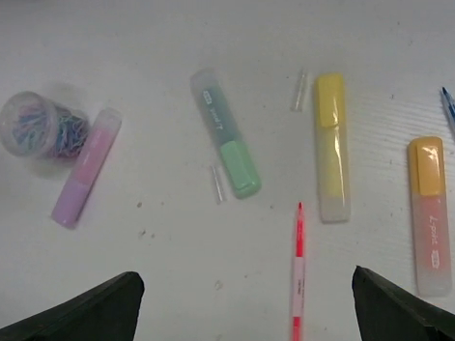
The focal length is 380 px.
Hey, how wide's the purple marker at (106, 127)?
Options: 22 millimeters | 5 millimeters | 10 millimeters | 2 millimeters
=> 22 millimeters
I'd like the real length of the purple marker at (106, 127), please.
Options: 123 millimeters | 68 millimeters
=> 123 millimeters
